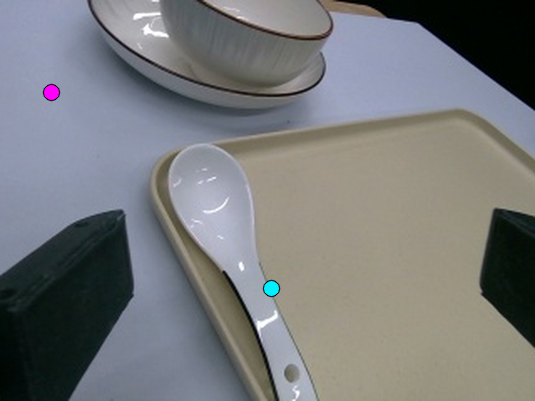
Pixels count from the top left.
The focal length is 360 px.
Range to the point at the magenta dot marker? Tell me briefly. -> Close to 8.3 inches.
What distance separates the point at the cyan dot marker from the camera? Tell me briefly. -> The depth is 6.7 inches.
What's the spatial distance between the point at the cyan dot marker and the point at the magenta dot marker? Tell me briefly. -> Looks like 6.8 inches.
